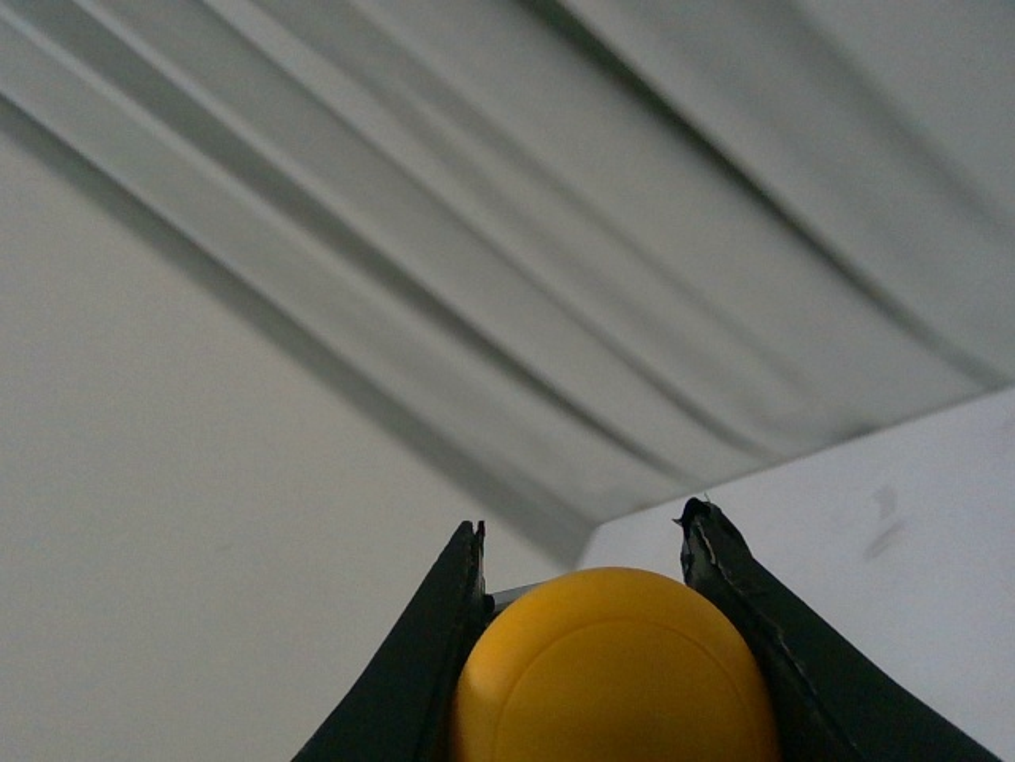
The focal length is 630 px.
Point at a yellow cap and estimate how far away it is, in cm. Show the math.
Position in the image: (611, 665)
Opposite edges: (467, 665), (755, 665)
Size in the image = 755 - 467 = 288 px
Real size ≈ 3.4 cm
Distance from the camera = focal length * real size / size in the image = 630 * 3.4 / 288 = 7.4 cm
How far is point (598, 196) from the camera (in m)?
0.49
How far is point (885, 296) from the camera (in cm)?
45.9
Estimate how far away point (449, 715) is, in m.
0.07
